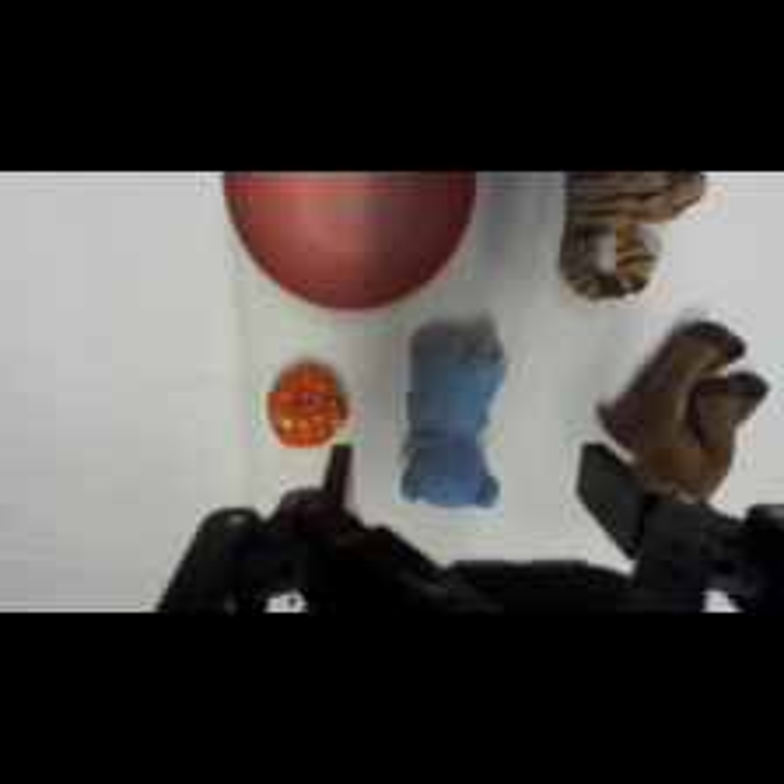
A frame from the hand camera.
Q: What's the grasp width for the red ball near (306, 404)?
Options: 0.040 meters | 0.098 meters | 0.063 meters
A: 0.063 meters
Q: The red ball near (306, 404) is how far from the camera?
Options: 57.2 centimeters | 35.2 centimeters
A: 35.2 centimeters
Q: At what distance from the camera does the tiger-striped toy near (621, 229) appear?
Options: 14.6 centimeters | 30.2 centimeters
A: 30.2 centimeters
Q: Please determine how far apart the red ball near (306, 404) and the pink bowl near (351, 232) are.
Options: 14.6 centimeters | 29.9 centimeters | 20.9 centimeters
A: 14.6 centimeters
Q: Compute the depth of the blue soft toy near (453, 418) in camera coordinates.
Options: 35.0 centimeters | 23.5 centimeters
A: 35.0 centimeters
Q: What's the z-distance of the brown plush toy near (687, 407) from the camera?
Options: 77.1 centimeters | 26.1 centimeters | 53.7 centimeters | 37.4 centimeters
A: 37.4 centimeters
